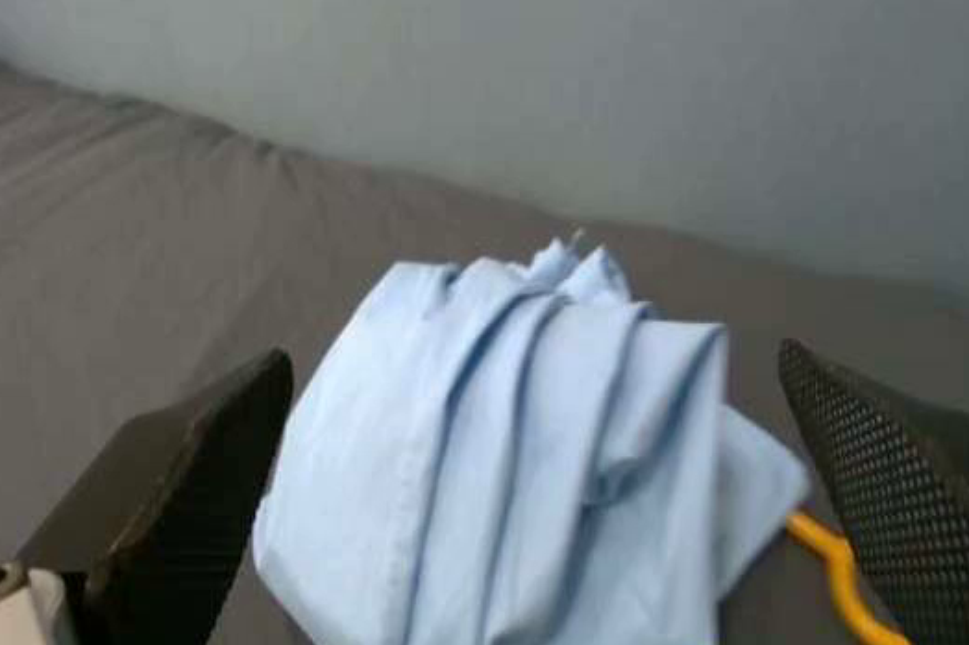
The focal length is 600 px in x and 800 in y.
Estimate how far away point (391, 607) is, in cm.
28.1
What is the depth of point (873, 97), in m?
0.433
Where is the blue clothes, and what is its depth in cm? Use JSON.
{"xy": [509, 516], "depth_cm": 27.0}
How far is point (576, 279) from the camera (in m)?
0.382
